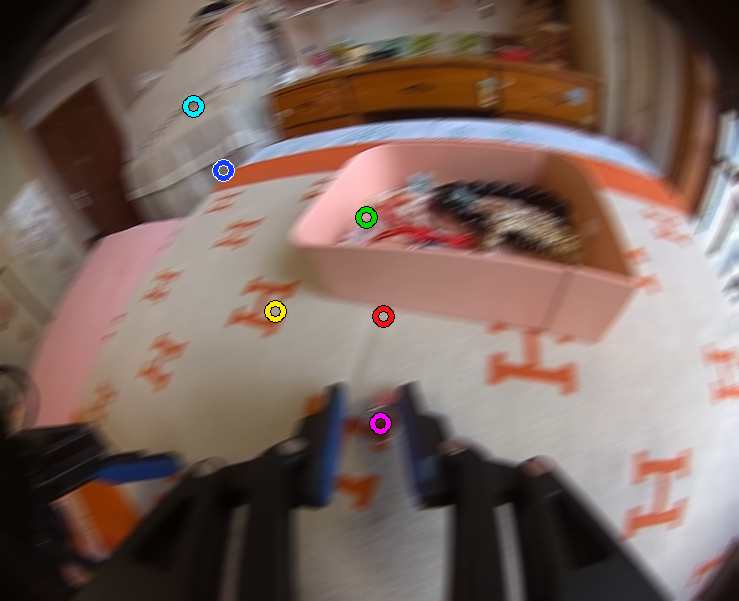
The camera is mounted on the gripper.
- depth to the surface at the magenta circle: 0.126 meters
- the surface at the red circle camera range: 0.160 meters
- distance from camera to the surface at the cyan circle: 0.867 meters
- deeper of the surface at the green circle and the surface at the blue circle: the surface at the blue circle
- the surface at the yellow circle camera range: 0.183 meters
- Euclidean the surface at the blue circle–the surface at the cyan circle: 0.414 meters
